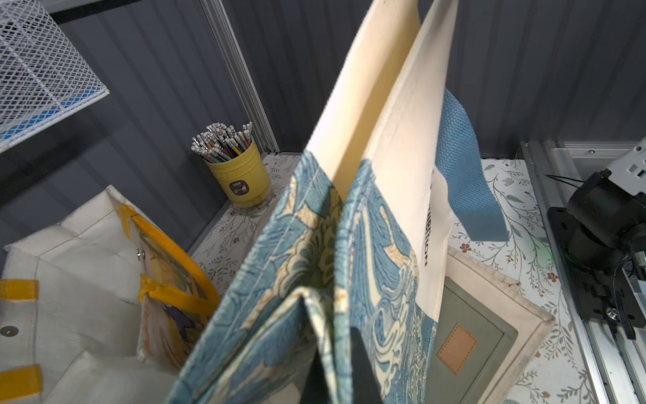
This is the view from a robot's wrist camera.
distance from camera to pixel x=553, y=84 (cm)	51.1
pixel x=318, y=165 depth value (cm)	8.4
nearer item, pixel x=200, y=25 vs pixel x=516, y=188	pixel x=516, y=188
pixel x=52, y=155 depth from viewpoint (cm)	41.5
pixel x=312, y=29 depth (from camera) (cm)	60.1
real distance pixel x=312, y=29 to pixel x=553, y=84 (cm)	53.3
